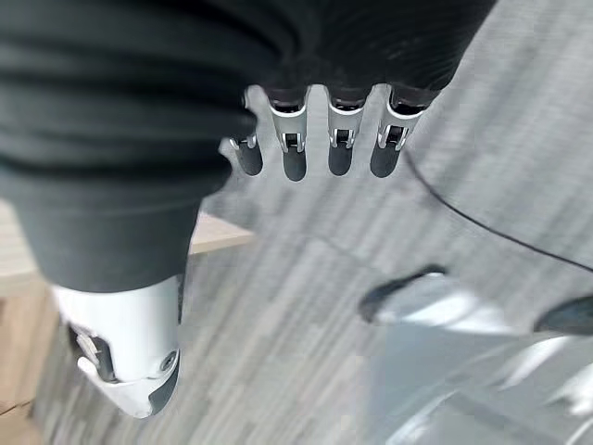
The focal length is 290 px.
front-most of pixel (x=110, y=306), pixel (x=480, y=280): pixel (x=110, y=306)
pixel (x=388, y=143) depth: 5.8 in
measured depth of pixel (x=252, y=330): 27.2 in
pixel (x=447, y=221) depth (from camera): 22.3 in
pixel (x=283, y=291) depth (from camera): 26.0 in
distance camera to pixel (x=99, y=369): 3.1 in
